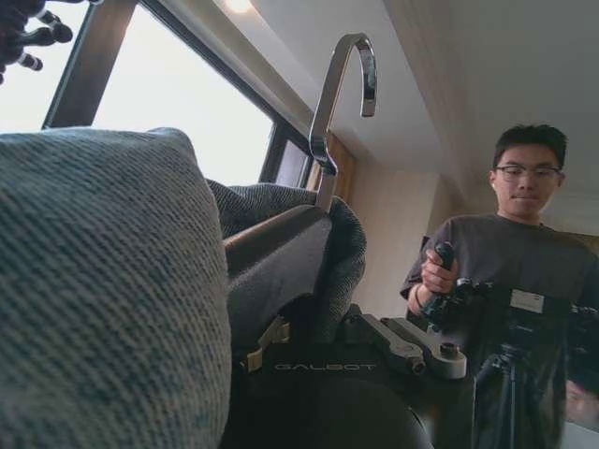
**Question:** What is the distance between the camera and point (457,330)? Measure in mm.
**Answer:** Roughly 1066 millimeters.

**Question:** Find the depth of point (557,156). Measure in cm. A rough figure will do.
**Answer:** Roughly 104 centimeters.

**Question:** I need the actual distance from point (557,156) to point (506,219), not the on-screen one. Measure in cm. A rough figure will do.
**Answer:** Roughly 22 centimeters.

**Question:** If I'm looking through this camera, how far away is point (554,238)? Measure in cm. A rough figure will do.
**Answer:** Roughly 107 centimeters.

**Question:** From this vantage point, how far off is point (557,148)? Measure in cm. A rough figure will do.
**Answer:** Roughly 104 centimeters.

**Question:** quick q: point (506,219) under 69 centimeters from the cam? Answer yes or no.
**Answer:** No.

